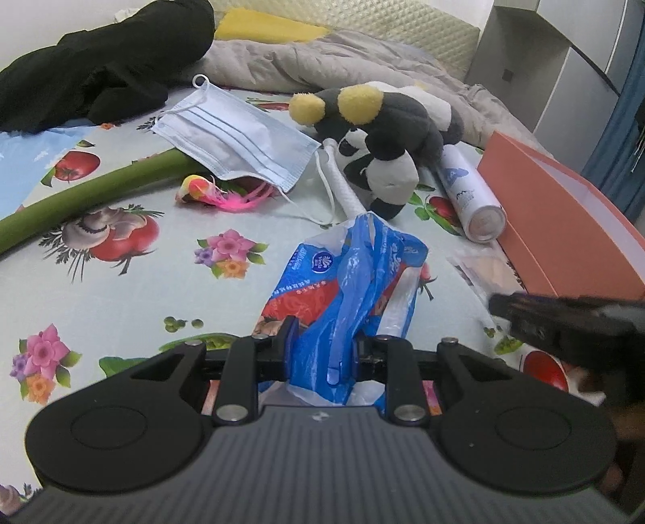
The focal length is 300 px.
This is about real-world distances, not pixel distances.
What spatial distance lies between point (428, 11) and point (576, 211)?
192.2cm

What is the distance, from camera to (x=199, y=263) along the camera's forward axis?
0.223 meters

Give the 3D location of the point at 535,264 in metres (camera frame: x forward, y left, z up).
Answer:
(0.287, -0.250, -0.012)

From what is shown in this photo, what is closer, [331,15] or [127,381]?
[127,381]

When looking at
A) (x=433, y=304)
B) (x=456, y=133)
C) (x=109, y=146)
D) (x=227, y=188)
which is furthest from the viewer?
(x=456, y=133)

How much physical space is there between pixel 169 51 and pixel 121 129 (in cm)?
19.2

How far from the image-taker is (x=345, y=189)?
0.986 ft

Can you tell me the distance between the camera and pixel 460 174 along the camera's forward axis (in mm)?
381

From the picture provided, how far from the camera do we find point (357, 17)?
4.685 feet

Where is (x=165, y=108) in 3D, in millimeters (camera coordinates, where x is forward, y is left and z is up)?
(436, 274, 256)

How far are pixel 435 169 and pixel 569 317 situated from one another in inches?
15.62

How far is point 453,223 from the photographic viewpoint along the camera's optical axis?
36.9 cm

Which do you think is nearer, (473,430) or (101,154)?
(473,430)

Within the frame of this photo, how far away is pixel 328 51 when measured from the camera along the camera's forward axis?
0.882 m

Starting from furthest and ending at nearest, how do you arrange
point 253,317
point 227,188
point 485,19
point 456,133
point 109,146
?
point 485,19, point 456,133, point 109,146, point 227,188, point 253,317

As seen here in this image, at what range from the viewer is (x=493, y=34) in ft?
4.648

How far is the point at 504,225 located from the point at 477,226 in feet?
0.127

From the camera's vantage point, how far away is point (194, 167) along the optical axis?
0.294m

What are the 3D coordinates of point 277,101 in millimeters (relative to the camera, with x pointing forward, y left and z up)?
(551, 89, 307)

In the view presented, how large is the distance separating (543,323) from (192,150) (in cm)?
33.1

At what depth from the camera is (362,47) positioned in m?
0.907

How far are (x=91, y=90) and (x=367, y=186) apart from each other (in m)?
0.474

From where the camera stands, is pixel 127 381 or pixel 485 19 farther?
pixel 485 19
